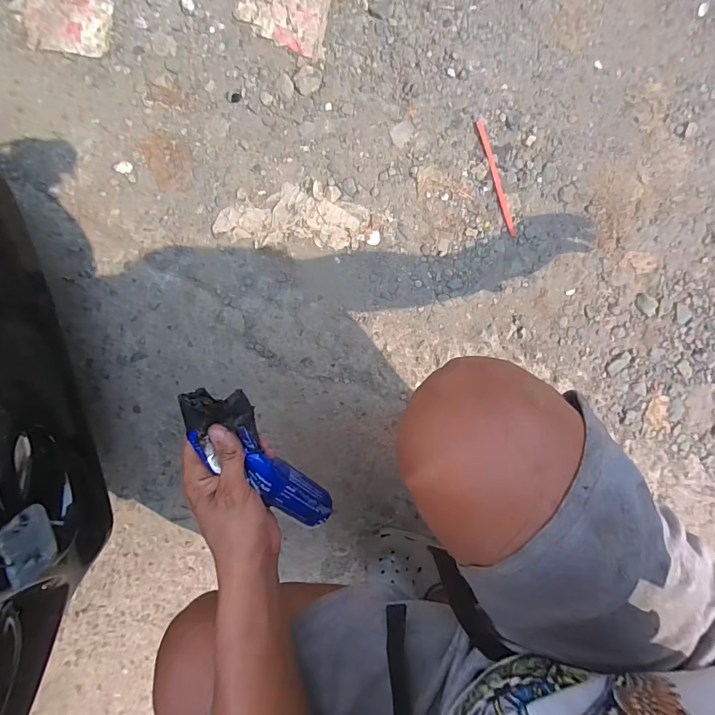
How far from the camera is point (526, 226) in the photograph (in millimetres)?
690

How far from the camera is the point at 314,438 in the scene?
70.2 centimetres

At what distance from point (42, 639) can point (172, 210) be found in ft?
2.11

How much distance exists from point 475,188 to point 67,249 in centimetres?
69.4

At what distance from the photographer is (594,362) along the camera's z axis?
0.72 m

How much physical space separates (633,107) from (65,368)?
0.96 m

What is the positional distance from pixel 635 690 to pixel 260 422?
575mm

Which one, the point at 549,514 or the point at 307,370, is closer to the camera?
the point at 549,514

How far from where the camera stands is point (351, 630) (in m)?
0.40

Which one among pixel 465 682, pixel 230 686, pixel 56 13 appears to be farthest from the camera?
pixel 56 13

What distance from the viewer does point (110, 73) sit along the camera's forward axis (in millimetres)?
631

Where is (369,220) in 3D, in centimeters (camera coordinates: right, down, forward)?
(2.1, -23.4, 67.5)

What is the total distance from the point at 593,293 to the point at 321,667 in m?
0.70

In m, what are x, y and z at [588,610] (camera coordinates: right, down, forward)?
(0.156, 0.170, 0.266)

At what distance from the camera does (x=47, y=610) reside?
51.5 centimetres

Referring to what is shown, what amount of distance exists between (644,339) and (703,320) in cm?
11.0

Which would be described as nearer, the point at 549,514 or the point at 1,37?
the point at 549,514

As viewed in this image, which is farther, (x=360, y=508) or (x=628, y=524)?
(x=360, y=508)

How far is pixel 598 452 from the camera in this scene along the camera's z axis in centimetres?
27.2

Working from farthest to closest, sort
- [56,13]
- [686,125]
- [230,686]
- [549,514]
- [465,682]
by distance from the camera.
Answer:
1. [686,125]
2. [56,13]
3. [465,682]
4. [230,686]
5. [549,514]

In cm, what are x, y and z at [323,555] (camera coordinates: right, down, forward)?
(-6.4, 36.8, 73.4)

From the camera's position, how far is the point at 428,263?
0.69m

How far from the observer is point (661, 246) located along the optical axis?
70.2cm
